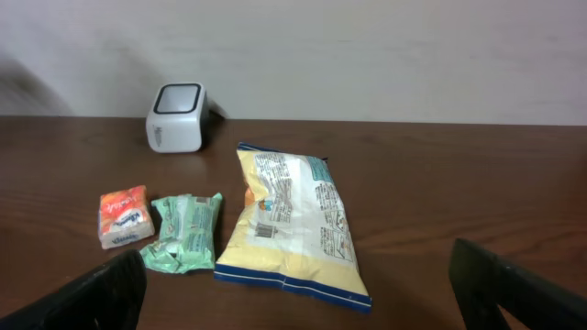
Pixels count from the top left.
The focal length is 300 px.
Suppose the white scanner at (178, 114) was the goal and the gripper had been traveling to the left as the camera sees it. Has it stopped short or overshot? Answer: stopped short
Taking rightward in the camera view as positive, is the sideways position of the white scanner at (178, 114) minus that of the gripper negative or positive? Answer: negative
